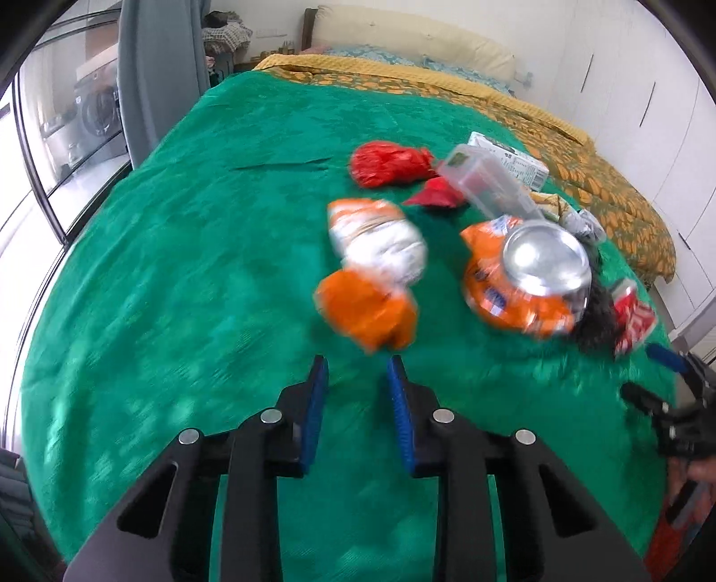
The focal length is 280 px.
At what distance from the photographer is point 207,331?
12.8 cm

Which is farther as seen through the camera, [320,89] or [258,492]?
[320,89]

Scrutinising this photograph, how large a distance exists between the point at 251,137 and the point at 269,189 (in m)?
0.145

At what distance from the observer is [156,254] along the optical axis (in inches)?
6.04

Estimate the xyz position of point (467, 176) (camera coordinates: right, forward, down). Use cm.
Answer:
(6.8, 14.7, -7.6)

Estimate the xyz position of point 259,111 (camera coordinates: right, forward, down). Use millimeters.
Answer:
(-162, 354, -312)

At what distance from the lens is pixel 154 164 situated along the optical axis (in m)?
0.230

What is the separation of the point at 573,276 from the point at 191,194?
282mm

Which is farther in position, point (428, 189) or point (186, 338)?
point (428, 189)

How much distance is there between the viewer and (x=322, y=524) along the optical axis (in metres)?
0.082

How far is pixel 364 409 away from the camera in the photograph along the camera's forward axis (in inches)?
4.57

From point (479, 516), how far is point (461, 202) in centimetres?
19.9

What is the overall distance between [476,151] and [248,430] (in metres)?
0.192

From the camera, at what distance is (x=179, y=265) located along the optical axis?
15.1 centimetres

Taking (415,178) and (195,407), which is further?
(415,178)

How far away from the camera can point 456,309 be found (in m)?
0.157

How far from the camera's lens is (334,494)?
0.091m

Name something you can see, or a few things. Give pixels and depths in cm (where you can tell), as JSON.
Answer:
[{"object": "clear box", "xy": [483, 178]}, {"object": "green blanket", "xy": [178, 269], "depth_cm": 14.9}, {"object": "crushed orange can", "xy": [500, 300], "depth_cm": 12.1}, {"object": "crumpled orange-and-white wrapper", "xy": [371, 269], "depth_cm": 12.3}, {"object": "grey curtain", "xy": [152, 66]}, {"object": "red bag", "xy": [385, 163], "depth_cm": 21.6}]
